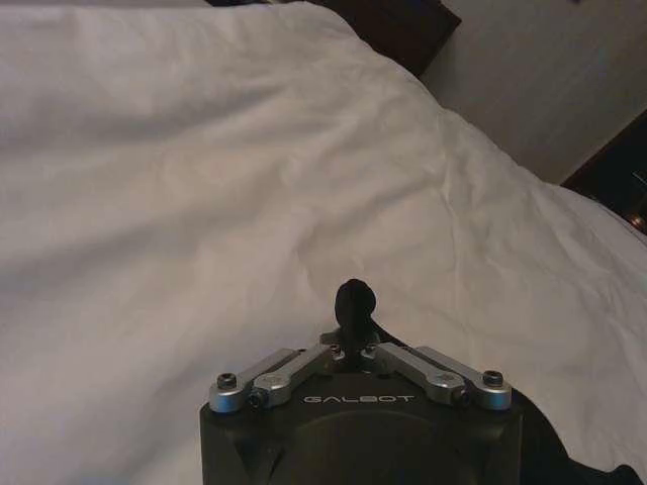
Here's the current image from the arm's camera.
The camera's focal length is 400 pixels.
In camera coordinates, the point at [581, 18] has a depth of 272.2 centimeters.
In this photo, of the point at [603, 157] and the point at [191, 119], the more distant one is the point at [603, 157].
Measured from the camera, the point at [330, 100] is 62.9 centimeters away.
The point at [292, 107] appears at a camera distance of 51.4 centimeters.
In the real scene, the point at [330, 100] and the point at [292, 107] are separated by 13.5 centimeters, point to point.
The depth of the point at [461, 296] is 41.3 centimeters.
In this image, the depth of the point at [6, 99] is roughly 22.3 centimeters.
